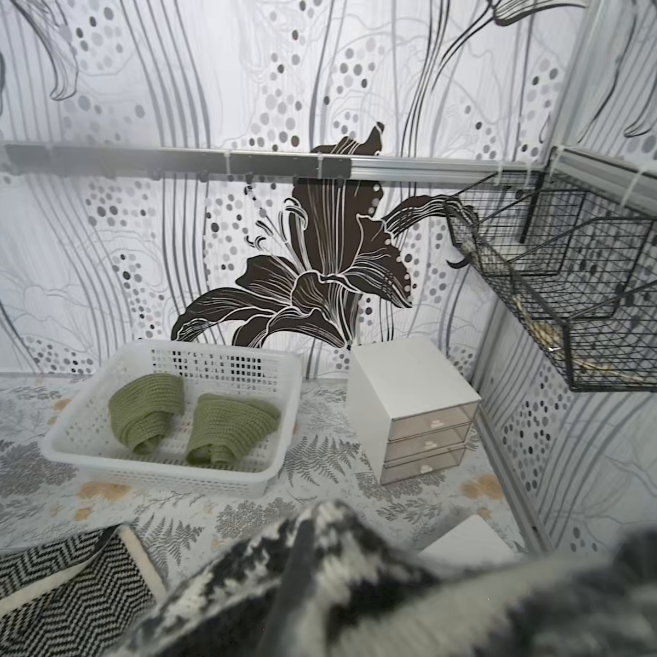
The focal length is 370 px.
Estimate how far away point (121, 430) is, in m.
0.61
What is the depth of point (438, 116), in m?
0.58
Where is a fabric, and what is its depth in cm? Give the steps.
Location: (145, 404)
Endpoints: (124, 386), (172, 428)
Span in pixels = sqrt((172 - 124)^2 + (428 - 386)^2) = 64 px
Real span ≈ 10.9 cm
Distance = focal length * real span / span in pixels = 370 * 10.9 / 64 = 63.0 cm
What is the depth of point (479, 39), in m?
0.53
